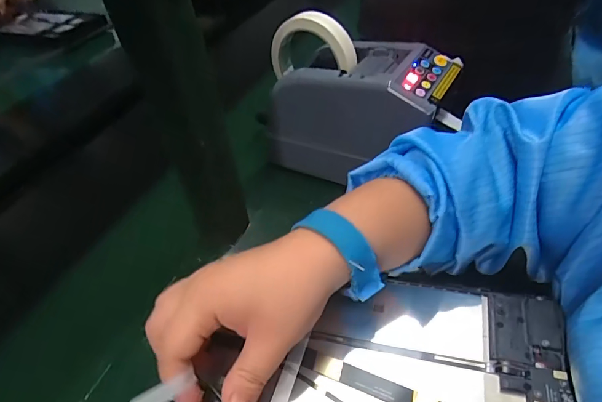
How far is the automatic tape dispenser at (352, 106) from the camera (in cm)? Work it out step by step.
Endpoints: (276, 163), (456, 59)
Physical size ≈ 24.4 cm
Size in pixels = √((456 − 276)² + (163 − 59)²) = 208 px
Focal length ≈ 390 px
Distance from the camera = focal length × physical size / size in pixels = 390 × 24.4 / 208 = 45.8 cm
